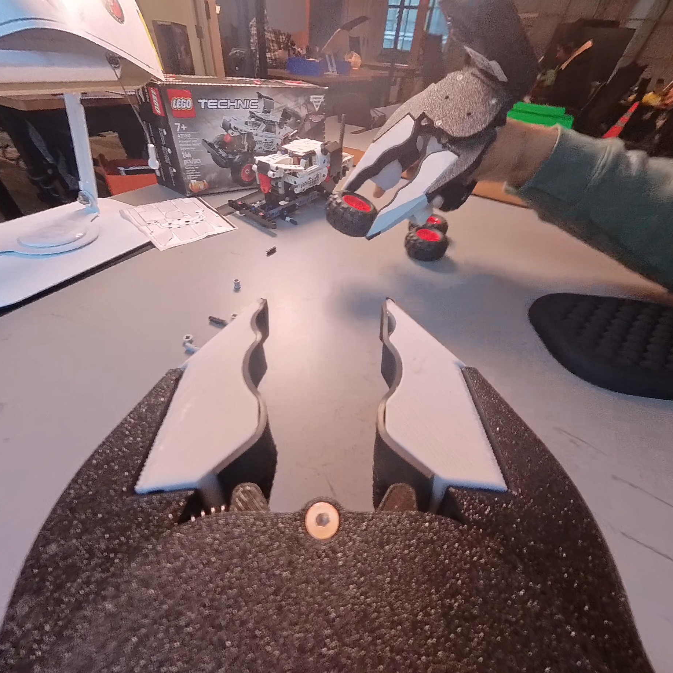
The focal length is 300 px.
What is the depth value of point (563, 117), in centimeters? 57.6
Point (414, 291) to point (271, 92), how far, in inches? 15.2
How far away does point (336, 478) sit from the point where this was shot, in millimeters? 183
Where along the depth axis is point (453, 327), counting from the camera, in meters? 0.299
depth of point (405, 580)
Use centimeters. 4.6
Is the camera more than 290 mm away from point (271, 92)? Yes.
